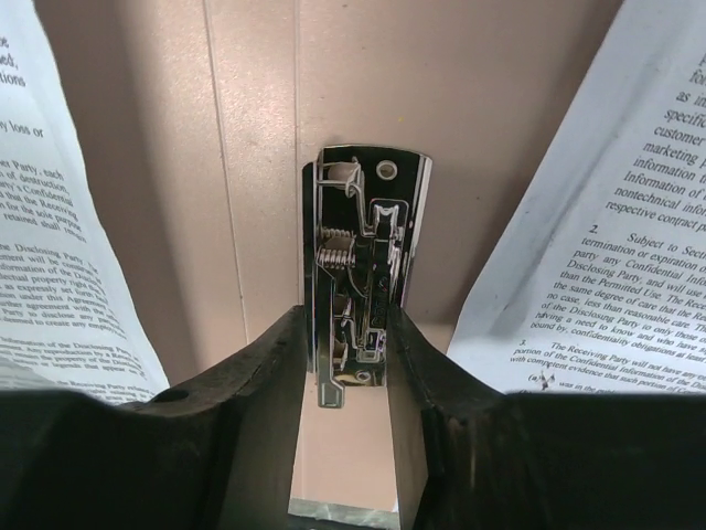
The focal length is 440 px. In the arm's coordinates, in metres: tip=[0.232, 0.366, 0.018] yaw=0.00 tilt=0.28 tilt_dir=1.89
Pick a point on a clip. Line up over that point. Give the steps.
Clip: pixel (364, 195)
Spot straight below the gripper: (346, 316)
Offset right in the image ≈ 0.006 m
Offset up in the image ≈ 0.046 m
Image right, in the arm's axes = (cos(yaw), sin(yaw)) = (cos(0.00), sin(0.00)) = (1.000, 0.000)
Image up, in the arm's axes = (-sin(yaw), cos(yaw)) = (0.000, 1.000)
Move = offset right * image right + offset up * image up = 0.006 * (1.000, 0.000) + 0.046 * (0.000, 1.000) = (0.006, 0.046) m
New position = tip + move = (0.232, 0.366) + (0.006, 0.046) = (0.238, 0.412) m
Length of the move = sqrt(0.006^2 + 0.046^2) = 0.046 m
Already lined up (within 0.02 m)? 0.046 >= 0.02, so no
